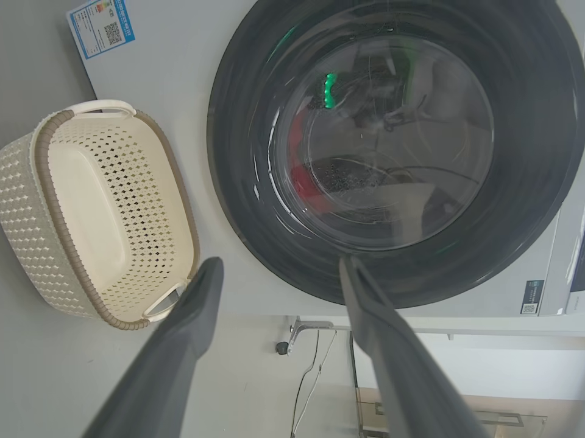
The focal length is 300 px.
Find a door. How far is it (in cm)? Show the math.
Position in the image: (525, 181)
Edges: (208, 154), (581, 154)
Apparent span = 581 − 208 = 373 px
Real span ≈ 45.6 cm
Distance from the camera = focal length × real span ÷ apparent span = 300 × 45.6 ÷ 373 = 36.7 cm
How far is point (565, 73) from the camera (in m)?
0.297
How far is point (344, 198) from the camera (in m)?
0.498
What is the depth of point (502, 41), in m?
0.320
